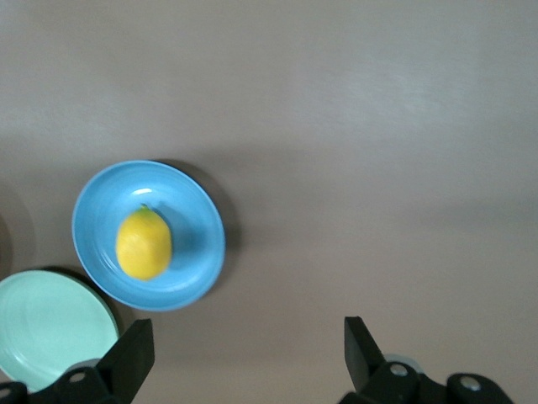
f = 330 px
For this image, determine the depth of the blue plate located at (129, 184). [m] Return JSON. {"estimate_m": 0.409}
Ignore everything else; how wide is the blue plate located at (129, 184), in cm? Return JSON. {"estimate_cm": 19.8}
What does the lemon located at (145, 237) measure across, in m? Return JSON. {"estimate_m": 0.067}
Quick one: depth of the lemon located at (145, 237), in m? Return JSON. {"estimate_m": 0.374}
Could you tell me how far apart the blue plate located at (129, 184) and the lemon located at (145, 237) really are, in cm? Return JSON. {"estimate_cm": 7.9}
